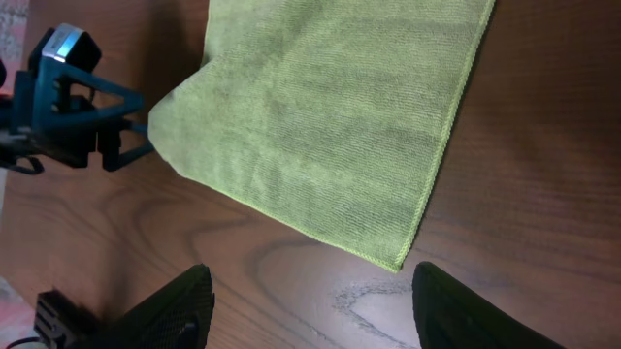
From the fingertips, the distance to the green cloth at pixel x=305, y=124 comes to 18.3 cm.
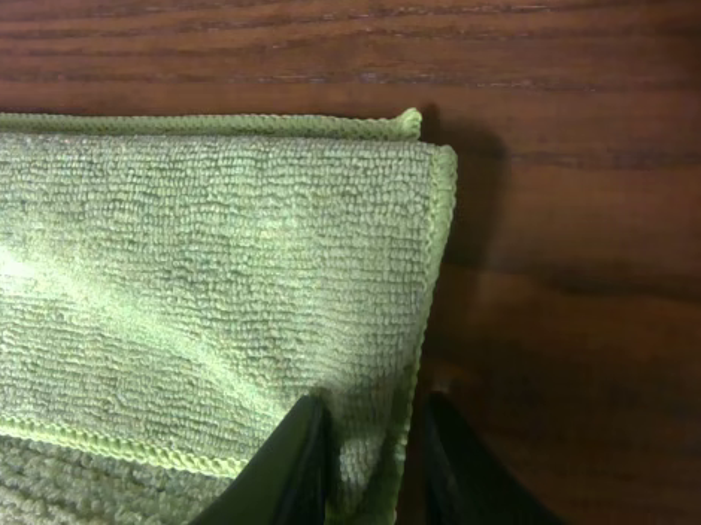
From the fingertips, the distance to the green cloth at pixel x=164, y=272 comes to 5.6 cm.
